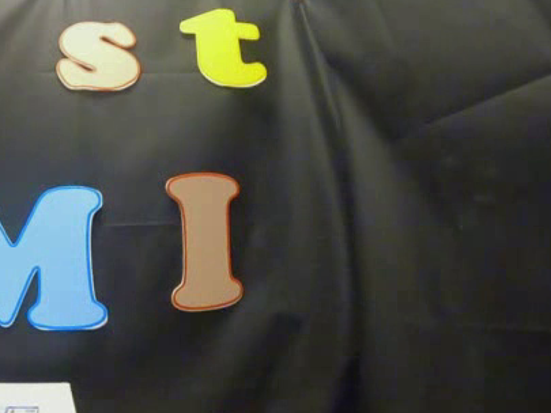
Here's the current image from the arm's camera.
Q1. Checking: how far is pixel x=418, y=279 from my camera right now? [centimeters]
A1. around 76.6 centimetres

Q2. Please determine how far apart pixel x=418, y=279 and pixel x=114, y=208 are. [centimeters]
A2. around 58.5 centimetres

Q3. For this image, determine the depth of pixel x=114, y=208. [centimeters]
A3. around 81.0 centimetres

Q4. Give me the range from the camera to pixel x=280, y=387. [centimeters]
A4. around 83.2 centimetres

